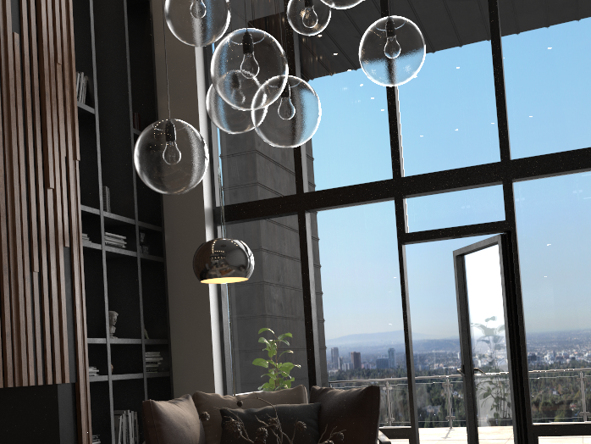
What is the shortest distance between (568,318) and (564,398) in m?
0.62

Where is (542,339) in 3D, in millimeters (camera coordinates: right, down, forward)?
(1911, 912, 5772)

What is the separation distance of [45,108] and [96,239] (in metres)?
1.16

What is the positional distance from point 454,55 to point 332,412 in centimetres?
335

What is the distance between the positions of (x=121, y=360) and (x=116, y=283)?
0.67 m

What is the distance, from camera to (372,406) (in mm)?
4209

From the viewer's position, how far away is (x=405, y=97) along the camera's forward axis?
21.2ft

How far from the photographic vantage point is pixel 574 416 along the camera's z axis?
560 centimetres

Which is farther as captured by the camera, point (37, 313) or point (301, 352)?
point (301, 352)

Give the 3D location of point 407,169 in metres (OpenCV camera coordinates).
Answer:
(0.93, -0.43, 6.37)

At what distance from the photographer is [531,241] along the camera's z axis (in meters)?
5.92

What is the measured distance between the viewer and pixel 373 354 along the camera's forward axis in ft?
20.4

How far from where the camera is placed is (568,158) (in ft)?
19.1

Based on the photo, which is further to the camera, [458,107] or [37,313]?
[458,107]

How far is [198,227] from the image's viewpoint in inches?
263

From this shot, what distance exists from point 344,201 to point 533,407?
2.26 metres

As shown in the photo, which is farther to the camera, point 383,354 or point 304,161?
point 304,161

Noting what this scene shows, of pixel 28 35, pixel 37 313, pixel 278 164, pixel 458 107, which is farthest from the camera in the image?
pixel 278 164

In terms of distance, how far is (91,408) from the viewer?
223 inches

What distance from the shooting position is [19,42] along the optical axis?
504cm

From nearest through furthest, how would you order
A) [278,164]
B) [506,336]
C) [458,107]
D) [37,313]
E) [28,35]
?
[37,313], [28,35], [506,336], [458,107], [278,164]

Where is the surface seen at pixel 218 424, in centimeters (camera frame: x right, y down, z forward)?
(-50, 131, 465)

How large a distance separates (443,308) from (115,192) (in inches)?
722
